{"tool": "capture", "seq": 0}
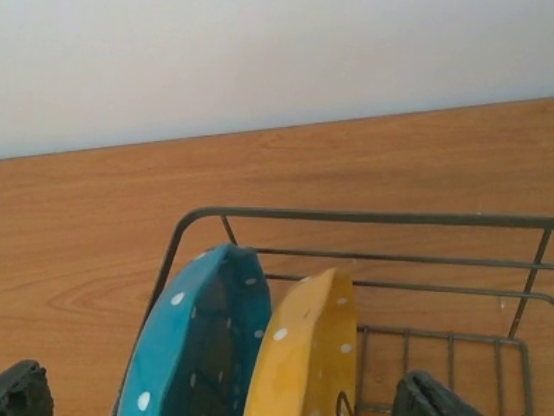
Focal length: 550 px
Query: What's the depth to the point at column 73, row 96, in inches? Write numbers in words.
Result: Twenty-three inches
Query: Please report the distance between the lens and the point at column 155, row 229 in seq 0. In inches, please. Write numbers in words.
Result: Twenty-one inches
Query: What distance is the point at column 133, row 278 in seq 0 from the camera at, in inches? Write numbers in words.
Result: Twenty inches
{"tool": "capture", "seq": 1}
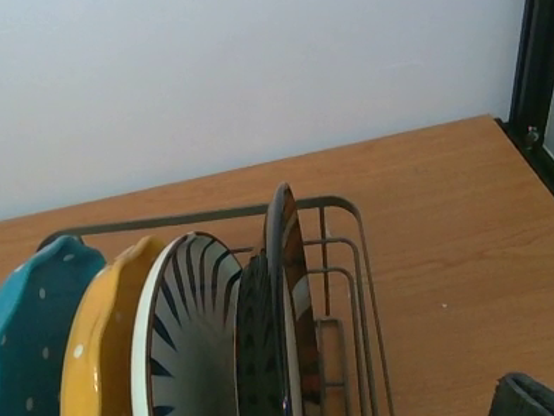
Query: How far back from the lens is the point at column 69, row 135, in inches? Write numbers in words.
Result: Twenty-four inches
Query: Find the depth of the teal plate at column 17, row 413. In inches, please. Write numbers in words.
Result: Eleven inches
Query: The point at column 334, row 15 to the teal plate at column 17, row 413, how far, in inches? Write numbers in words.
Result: Eighteen inches
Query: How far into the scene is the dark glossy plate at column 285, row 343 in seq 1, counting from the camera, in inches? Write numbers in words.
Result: Nine inches
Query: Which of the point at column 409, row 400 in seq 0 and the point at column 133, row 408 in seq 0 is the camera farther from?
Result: The point at column 133, row 408 in seq 0
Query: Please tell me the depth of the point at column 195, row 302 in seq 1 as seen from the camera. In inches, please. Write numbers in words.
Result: Thirteen inches
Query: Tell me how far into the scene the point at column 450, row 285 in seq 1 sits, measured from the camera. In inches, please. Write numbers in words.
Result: Nineteen inches
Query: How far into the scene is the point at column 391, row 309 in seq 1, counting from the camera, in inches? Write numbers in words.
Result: Nineteen inches
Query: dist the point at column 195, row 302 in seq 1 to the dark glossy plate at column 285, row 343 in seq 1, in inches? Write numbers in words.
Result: Four inches
